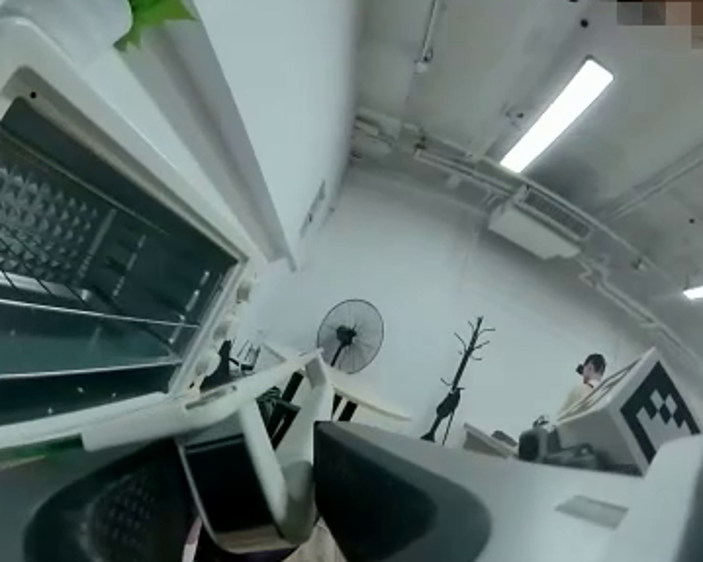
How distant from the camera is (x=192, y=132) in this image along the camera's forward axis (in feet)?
2.899

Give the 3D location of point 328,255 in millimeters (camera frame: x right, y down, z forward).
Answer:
(-253, -284, 3316)

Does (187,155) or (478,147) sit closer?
(187,155)

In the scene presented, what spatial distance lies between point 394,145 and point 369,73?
36.86 inches

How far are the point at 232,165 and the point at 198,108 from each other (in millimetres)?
404

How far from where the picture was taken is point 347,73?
1.962m

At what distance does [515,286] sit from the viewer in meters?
3.567

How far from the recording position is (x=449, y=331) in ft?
10.889

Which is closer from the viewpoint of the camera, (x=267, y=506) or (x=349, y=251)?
(x=267, y=506)

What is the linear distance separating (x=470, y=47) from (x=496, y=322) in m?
2.698

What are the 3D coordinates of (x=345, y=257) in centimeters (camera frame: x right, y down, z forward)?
(-5.9, -26.1, 333.6)

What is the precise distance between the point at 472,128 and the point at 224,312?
9.854 ft

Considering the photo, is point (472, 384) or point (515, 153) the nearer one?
point (515, 153)

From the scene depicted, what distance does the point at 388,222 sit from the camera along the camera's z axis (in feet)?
11.471

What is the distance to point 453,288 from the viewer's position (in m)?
3.434

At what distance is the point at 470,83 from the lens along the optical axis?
218.3 centimetres

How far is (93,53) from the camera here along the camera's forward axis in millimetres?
136

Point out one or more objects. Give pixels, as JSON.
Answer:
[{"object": "handle", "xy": [263, 447]}]
